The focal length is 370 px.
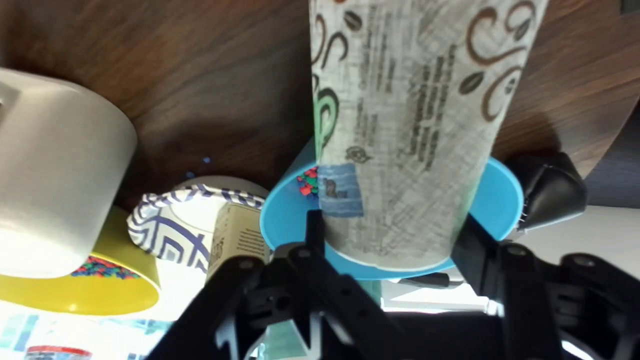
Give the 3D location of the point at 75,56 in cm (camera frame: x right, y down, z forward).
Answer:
(-15.0, -7.7, 22.4)

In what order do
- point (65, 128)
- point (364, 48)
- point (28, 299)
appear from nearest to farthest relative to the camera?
point (364, 48)
point (65, 128)
point (28, 299)

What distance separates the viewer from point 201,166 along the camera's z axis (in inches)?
12.08

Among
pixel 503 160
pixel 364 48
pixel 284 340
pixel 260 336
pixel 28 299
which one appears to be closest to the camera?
pixel 364 48

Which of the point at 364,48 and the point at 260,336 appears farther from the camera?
the point at 260,336

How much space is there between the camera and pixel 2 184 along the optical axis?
0.624 feet

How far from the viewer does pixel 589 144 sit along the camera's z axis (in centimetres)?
27.5

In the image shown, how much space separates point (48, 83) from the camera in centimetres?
22.5

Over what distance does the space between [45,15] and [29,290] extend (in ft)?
1.01

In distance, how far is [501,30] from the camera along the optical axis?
86 mm

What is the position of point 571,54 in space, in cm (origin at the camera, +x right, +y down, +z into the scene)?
(14.7, -7.6, 21.6)

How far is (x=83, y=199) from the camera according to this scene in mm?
220

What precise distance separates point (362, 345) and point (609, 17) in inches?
8.94

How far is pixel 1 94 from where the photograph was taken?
212mm

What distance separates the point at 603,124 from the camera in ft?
0.85

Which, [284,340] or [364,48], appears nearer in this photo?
[364,48]

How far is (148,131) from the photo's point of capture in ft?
0.90

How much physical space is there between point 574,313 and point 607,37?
0.571 ft

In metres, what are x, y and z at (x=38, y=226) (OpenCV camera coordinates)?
(-0.151, 0.023, 0.195)

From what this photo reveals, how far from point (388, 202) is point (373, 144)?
2.4cm

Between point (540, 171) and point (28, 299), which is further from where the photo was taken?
point (28, 299)

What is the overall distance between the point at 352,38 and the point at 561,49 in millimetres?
183

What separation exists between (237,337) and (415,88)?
8.3 centimetres
